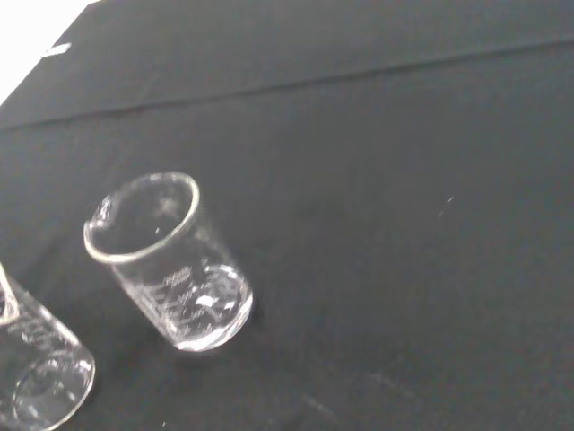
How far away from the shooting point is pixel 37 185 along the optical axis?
540mm

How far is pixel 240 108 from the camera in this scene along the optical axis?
53.4 cm

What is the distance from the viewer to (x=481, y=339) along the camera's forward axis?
0.977ft

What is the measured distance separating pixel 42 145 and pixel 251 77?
0.237m

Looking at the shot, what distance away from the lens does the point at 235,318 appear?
344mm

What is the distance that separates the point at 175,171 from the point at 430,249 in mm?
245

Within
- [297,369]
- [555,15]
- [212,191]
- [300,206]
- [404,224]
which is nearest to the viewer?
[297,369]

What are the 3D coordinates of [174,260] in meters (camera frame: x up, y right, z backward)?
(-0.024, -0.062, -0.294)

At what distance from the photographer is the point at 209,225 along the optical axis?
313 millimetres

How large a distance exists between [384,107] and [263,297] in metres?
0.208

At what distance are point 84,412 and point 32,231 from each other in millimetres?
211

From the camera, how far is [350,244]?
1.220ft

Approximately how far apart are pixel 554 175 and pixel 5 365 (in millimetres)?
352

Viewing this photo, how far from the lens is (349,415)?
289 mm

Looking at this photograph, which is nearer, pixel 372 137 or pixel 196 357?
pixel 196 357

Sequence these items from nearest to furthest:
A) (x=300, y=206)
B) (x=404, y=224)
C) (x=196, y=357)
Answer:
1. (x=196, y=357)
2. (x=404, y=224)
3. (x=300, y=206)

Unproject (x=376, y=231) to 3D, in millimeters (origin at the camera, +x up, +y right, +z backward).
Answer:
(-10, 59, -374)

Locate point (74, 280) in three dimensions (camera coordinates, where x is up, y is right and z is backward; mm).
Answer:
(-50, -166, -427)

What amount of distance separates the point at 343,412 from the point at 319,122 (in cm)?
26.6

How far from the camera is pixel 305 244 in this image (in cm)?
38.4

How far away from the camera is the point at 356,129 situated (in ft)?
1.506

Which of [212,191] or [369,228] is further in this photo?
[212,191]

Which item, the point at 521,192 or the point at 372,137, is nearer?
the point at 521,192
